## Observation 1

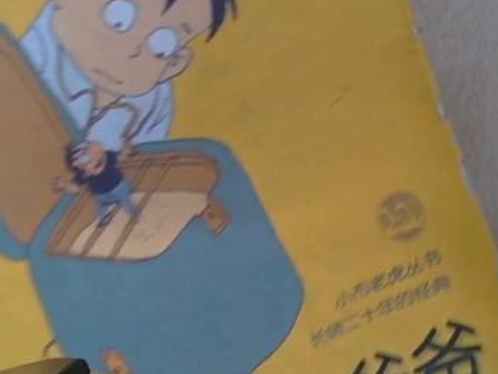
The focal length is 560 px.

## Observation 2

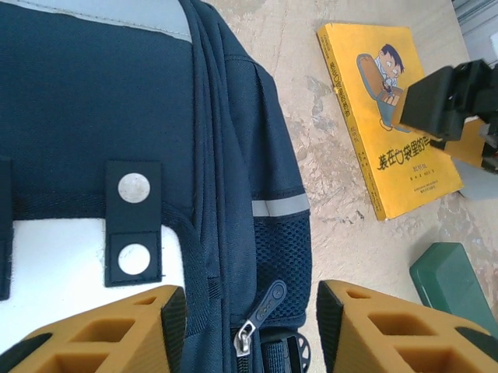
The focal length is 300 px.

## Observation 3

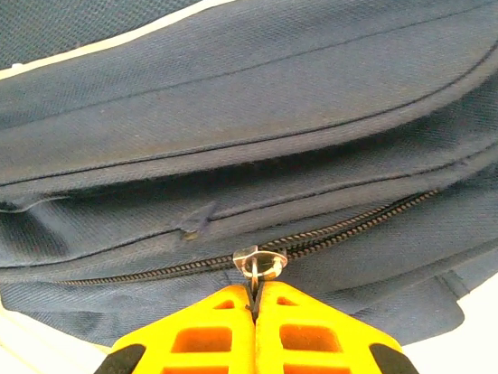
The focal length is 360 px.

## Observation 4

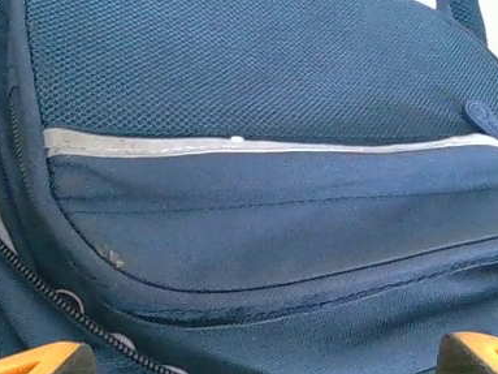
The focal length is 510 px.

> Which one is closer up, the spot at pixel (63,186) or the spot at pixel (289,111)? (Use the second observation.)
The spot at pixel (63,186), it seems.
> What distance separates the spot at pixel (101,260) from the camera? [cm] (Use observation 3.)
10.6 cm, roughly.
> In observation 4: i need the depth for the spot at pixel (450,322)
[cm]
It's roughly 19.2 cm from the lens.
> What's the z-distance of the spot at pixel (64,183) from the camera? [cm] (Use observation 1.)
12.9 cm or so.
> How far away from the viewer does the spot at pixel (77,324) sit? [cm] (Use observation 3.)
The camera is 15.6 cm from the spot at pixel (77,324).
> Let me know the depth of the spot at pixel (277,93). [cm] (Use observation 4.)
About 19.7 cm from the camera.
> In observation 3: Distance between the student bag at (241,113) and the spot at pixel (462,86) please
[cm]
5.9 cm or so.
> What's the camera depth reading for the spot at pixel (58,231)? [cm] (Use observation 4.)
I'd estimate 13.9 cm.
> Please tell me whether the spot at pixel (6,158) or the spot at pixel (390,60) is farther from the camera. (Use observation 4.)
The farther one is the spot at pixel (390,60).
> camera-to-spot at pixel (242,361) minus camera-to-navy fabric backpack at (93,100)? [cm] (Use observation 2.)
About 2.8 cm.
